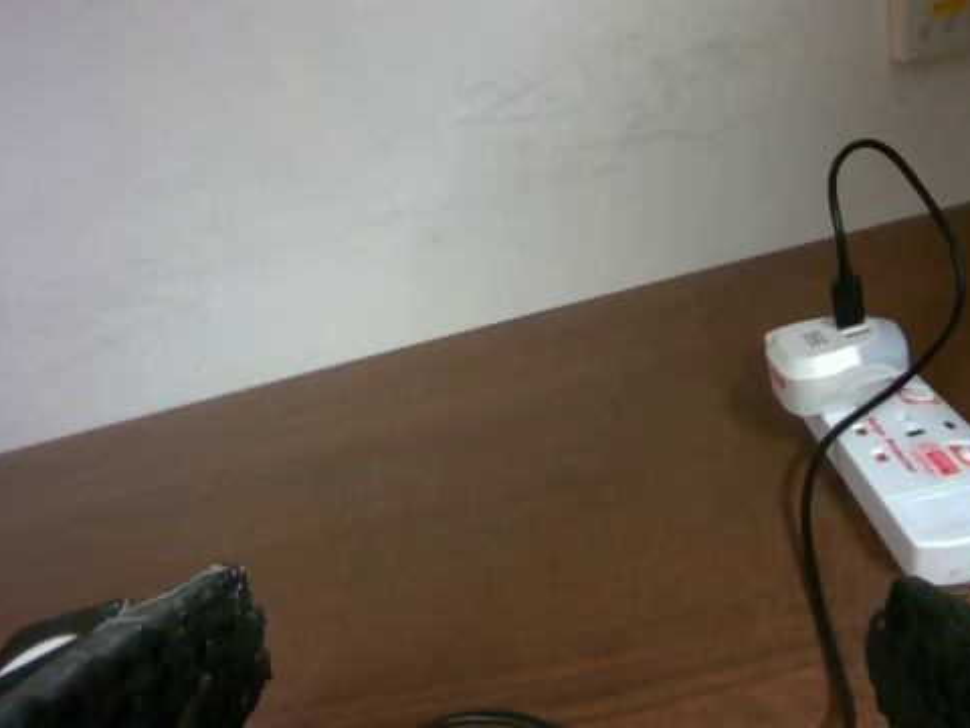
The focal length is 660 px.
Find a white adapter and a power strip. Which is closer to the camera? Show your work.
White adapter: pixel (831, 365), depth ≈ 34.5 cm
Power strip: pixel (956, 508), depth ≈ 27.7 cm
Depths: 27.7 < 34.5
Closer: power strip
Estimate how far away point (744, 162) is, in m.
0.59
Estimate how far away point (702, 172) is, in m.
0.59
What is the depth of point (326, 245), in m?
0.59
